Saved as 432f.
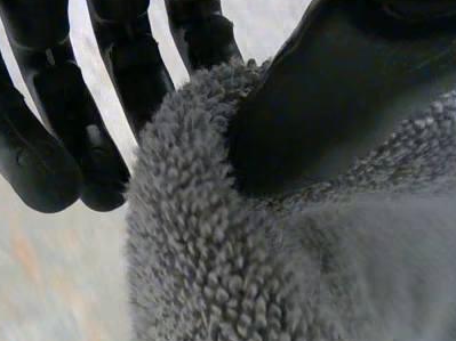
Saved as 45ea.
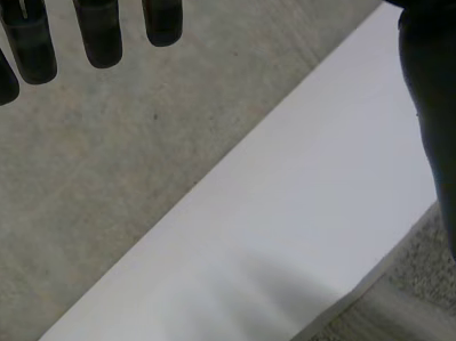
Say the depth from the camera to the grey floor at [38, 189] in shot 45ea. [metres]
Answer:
0.535 m
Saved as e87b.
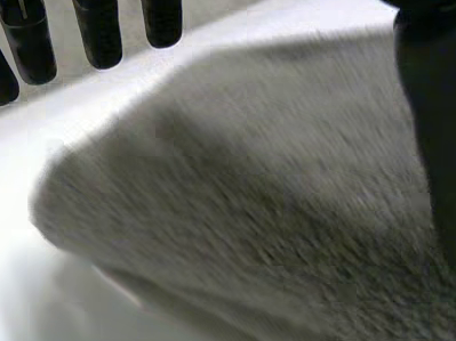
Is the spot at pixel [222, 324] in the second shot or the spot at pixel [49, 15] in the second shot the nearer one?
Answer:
the spot at pixel [222, 324] in the second shot
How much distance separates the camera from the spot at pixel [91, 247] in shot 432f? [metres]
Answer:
0.580 m
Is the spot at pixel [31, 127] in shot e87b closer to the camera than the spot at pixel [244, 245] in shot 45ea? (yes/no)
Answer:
no
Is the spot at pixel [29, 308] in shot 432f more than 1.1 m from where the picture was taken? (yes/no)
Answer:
no
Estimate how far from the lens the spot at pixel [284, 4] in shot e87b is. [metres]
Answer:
0.757 m
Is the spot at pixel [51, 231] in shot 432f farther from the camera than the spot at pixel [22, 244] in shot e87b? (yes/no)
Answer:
yes
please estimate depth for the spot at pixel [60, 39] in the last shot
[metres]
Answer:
0.657 m
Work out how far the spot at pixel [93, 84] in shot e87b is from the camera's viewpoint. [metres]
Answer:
0.632 m
